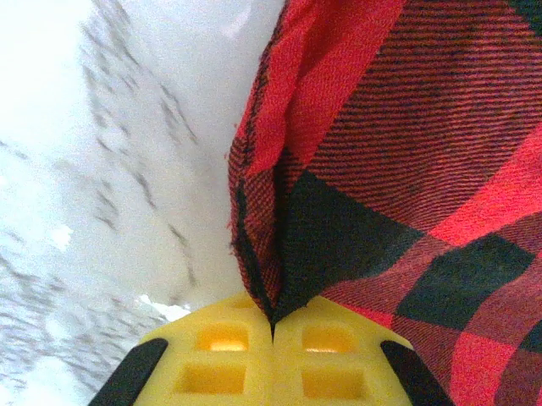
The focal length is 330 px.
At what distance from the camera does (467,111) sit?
83 mm

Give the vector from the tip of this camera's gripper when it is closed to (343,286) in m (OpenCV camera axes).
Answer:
(0.021, -0.004, 0.005)

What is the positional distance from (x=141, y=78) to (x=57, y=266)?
5.0 cm

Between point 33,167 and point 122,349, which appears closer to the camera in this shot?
point 33,167

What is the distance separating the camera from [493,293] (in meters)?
0.121

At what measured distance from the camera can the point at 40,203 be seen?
75 mm

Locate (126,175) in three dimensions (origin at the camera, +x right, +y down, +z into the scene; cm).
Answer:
(-3.4, -0.6, 7.9)

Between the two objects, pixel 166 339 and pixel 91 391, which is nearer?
pixel 166 339

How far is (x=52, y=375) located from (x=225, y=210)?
0.067m

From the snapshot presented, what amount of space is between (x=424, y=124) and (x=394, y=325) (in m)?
0.069

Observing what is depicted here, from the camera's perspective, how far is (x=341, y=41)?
0.073 meters

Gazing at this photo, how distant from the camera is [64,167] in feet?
0.244

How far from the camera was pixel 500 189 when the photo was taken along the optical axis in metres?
0.096

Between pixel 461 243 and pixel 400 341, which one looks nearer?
pixel 400 341

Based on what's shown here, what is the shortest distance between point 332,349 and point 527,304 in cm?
10.4

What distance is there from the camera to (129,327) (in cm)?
9.3

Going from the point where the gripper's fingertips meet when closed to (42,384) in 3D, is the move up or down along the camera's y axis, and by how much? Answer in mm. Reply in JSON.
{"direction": "down", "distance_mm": 21}

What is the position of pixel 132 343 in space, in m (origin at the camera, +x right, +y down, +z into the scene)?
(-0.040, 0.041, 0.095)

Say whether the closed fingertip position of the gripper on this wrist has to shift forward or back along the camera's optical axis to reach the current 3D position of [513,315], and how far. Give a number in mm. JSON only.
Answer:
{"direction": "forward", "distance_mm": 35}

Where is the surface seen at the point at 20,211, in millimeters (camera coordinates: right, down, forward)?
(-57, 2, 75)

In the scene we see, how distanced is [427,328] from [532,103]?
0.080 m

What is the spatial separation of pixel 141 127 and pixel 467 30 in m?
0.080

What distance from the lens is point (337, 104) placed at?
2.95 inches

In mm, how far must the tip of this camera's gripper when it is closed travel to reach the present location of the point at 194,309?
23

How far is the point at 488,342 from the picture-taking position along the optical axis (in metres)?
0.134
